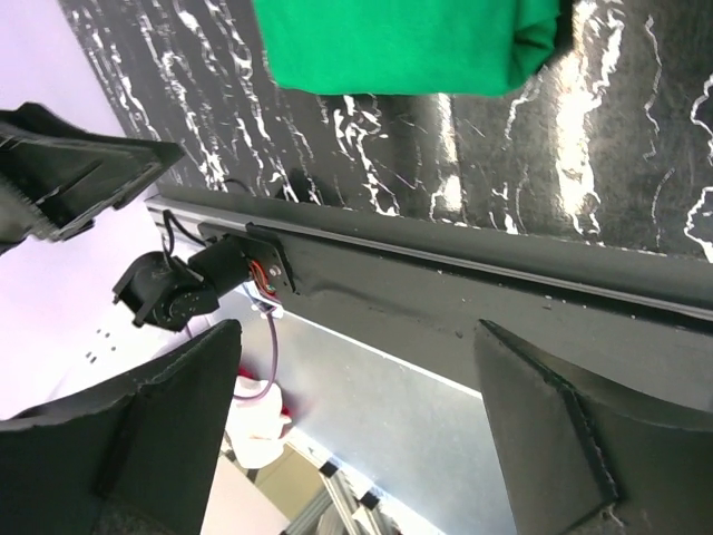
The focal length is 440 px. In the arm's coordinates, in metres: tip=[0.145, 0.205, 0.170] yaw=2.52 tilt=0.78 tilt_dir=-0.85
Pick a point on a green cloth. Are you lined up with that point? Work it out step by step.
Green cloth: at (330, 47)
Where the gripper would land, going straight down: (560, 168)
Error right in the picture ≈ -0.139 m
Error up in the picture ≈ 0.046 m
Picture right, in the arm's axes = (cos(yaw), sin(yaw)) = (cos(2.52), sin(2.52)) = (-0.813, 0.582)
Picture up, in the arm's axes = (-sin(yaw), cos(yaw)) = (-0.582, -0.813)
Move = error right × picture right + error up × picture up = -0.139 × (-0.813, 0.582) + 0.046 × (-0.582, -0.813) = (0.086, -0.118) m
New position = tip + move = (0.145, 0.205) + (0.086, -0.118) = (0.231, 0.087) m
Length of the move = √(0.086² + (-0.118)²) = 0.146 m
Lined up (within 0.02 m)? 0.146 ≥ 0.02, so no
